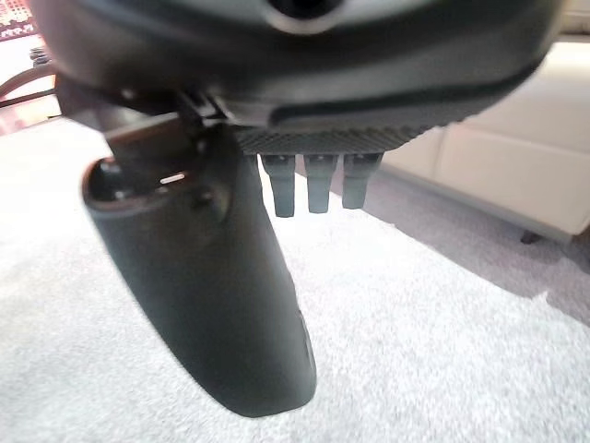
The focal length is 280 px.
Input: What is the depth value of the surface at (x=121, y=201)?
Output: 5.6 centimetres.
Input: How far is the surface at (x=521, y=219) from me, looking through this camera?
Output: 53.0 centimetres.
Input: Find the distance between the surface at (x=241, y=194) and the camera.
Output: 6.3 centimetres.
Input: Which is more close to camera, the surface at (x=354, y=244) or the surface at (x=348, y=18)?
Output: The surface at (x=348, y=18).
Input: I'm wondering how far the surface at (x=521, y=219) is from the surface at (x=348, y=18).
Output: 65.1 centimetres.
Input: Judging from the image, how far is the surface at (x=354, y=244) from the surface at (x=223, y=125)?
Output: 61.3 centimetres.
